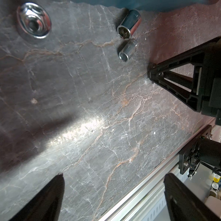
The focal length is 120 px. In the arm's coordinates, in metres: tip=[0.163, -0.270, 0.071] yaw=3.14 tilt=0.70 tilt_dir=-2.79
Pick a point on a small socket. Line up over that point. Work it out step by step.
Small socket: pixel (127, 50)
Going straight down, the gripper lands at: (80, 146)
Error right in the image ~ 0.058 m
Error up in the image ~ 0.099 m
Image right, in the arm's axes = (cos(yaw), sin(yaw)) = (cos(3.14), sin(3.14)) = (-1.000, 0.002)
Image up, in the arm's axes = (-sin(yaw), cos(yaw)) = (-0.002, -1.000)
Move = error right * image right + error up * image up = 0.058 * (-1.000, 0.002) + 0.099 * (-0.002, -1.000) = (-0.058, -0.099) m
Goal = tip + move = (0.163, -0.270) + (-0.058, -0.099) = (0.105, -0.369) m
Distance to move = sqrt((-0.058)**2 + (-0.099)**2) = 0.115 m
Lined up before the move (within 0.02 m)? 0.115 >= 0.02, so no
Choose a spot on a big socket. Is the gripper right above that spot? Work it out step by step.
Big socket: pixel (33, 20)
Going straight down, the gripper lands at: (80, 146)
Error right in the image ~ -0.033 m
Error up in the image ~ 0.107 m
Image right, in the arm's axes = (cos(yaw), sin(yaw)) = (cos(3.14), sin(3.14)) = (-1.000, 0.002)
Image up, in the arm's axes = (-sin(yaw), cos(yaw)) = (-0.002, -1.000)
Move = error right * image right + error up * image up = -0.033 * (-1.000, 0.002) + 0.107 * (-0.002, -1.000) = (0.033, -0.107) m
Goal = tip + move = (0.163, -0.270) + (0.033, -0.107) = (0.196, -0.377) m
Distance to move = sqrt(0.033**2 + (-0.107)**2) = 0.112 m
Lined up (within 0.02 m)? 0.112 >= 0.02, so no
